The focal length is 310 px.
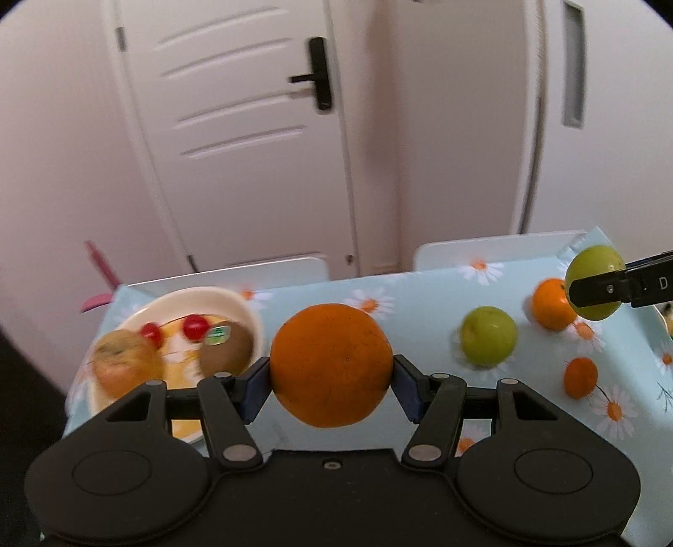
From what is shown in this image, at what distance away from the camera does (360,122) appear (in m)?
1.02

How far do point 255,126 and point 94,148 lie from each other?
59.3 centimetres

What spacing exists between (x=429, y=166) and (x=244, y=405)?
819 mm

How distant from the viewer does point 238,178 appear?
3.725ft

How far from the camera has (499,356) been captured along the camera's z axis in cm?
23.7

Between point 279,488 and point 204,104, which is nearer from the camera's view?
point 279,488

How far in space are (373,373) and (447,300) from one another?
9.08 inches

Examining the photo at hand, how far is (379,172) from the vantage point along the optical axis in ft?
3.79

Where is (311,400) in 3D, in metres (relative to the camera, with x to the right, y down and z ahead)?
(-0.009, 0.044, 0.123)

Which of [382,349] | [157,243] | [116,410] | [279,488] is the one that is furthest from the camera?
[157,243]

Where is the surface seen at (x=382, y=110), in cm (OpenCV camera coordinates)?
(17.8, -65.0, 99.0)

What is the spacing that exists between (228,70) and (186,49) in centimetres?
19.2

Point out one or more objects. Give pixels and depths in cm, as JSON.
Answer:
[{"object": "white door", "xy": [253, 126], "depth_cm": 100.8}, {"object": "small mandarin", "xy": [581, 378], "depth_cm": 20.1}, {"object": "yellowish apple", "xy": [122, 366], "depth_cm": 22.8}, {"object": "cream fruit bowl", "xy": [248, 320], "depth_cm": 30.1}, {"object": "kiwi", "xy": [225, 349], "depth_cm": 25.9}, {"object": "daisy tablecloth", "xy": [421, 320], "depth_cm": 31.3}]

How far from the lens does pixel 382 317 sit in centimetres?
32.3

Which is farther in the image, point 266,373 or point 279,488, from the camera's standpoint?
point 266,373

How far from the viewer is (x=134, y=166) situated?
991 mm

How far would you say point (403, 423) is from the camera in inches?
9.16

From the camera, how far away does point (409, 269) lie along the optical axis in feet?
4.09
